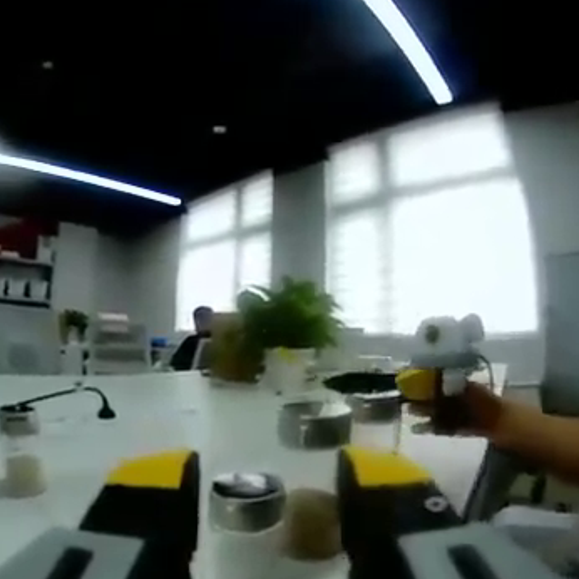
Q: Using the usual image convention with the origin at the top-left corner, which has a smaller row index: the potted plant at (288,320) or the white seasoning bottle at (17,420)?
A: the potted plant
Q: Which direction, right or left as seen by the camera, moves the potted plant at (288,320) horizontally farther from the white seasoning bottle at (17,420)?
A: right
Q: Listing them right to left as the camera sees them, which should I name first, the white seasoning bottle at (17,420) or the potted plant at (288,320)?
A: the potted plant
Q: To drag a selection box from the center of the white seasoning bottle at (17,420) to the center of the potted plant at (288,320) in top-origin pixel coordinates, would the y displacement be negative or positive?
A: negative
